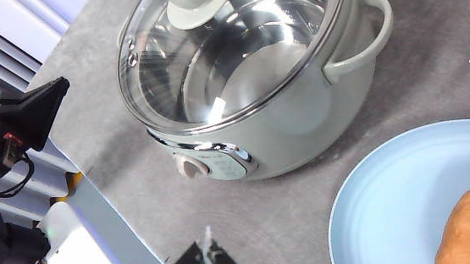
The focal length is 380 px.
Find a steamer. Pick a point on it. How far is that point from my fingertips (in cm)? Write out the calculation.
Where the fingertips would meet: pixel (205, 250), depth ≈ 13.4 cm
Steamer: pixel (268, 134), depth ≈ 33.4 cm
Forward = object depth - fingertip depth = 33.4 - 13.4 = 20.0 cm
Right of the fingertips ≈ 5.5 cm
Down from the fingertips ≈ -6.2 cm
Distance = √(forward² + right² + down²) = √(20.0² + 5.5² + (-6.2)²) = 21.6 cm
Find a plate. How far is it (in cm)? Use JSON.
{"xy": [389, 220], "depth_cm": 34.2}
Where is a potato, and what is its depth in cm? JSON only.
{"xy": [455, 250], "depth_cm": 26.7}
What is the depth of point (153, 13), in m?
0.424
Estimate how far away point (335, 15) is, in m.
0.291
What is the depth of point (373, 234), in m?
0.343
